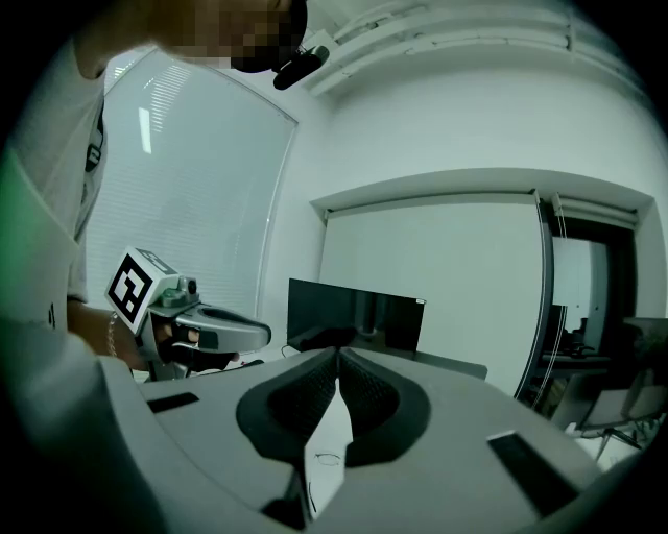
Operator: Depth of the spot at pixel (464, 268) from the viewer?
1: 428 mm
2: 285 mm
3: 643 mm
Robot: 3
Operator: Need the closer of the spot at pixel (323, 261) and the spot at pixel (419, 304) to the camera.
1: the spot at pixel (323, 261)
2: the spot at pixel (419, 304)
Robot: 2
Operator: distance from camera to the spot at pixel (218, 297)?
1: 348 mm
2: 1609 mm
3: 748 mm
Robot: 3
